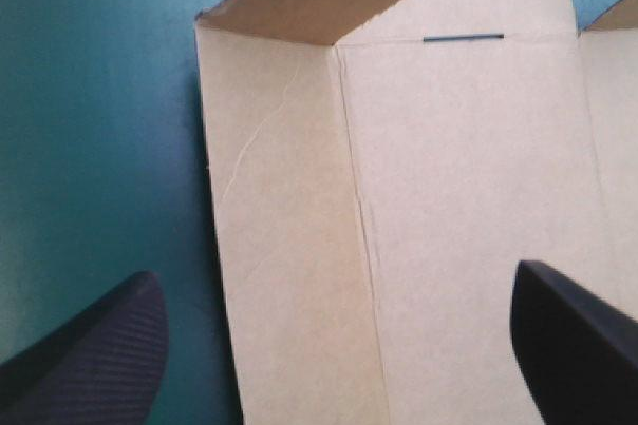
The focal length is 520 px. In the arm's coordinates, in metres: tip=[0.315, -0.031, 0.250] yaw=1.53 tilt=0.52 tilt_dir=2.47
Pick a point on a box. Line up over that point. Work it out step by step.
Box: at (418, 130)
Going straight down, the gripper lands at: (245, 247)
Error right in the picture ≈ 0.114 m
Error up in the picture ≈ 0.063 m
Picture right, in the arm's axes = (cos(yaw), sin(yaw)) = (cos(1.53), sin(1.53)) = (0.041, 0.999)
Picture up, in the arm's axes = (-sin(yaw), cos(yaw)) = (-0.999, 0.041)
Move = error right × picture right + error up × picture up = 0.114 × (0.041, 0.999) + 0.063 × (-0.999, 0.041) = (-0.058, 0.116) m
Goal = tip + move = (0.315, -0.031) + (-0.058, 0.116) = (0.257, 0.085) m
Length of the move = √((-0.058)² + 0.116²) = 0.130 m
Lined up before the move (within 0.02 m)? 0.130 ≥ 0.02, so no
